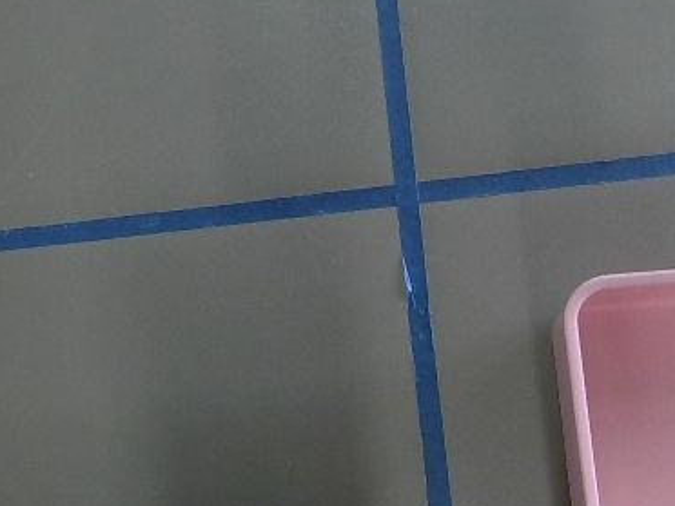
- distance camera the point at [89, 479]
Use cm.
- Roughly 39.2 centimetres.
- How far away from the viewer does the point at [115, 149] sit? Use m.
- The camera is 0.401 metres from the point at [115, 149].
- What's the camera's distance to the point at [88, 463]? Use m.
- The camera is 0.392 metres from the point at [88, 463].
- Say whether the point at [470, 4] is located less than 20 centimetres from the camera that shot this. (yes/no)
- no
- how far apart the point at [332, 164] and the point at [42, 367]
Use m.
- About 0.166 metres apart.
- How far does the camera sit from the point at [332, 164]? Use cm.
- Close to 38.9 centimetres.
